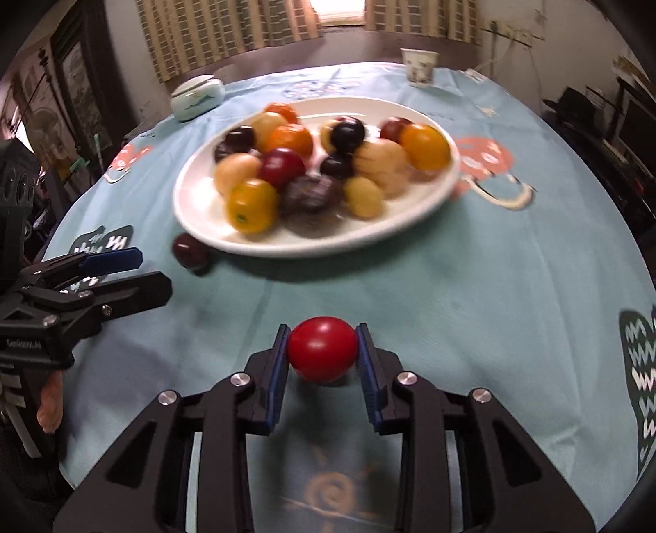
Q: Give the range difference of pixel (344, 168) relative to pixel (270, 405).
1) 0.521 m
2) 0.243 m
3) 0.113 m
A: 3) 0.113 m
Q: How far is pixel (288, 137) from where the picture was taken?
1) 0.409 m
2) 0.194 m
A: 2) 0.194 m
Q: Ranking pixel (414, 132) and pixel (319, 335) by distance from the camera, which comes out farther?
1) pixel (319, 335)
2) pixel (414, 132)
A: 2) pixel (414, 132)
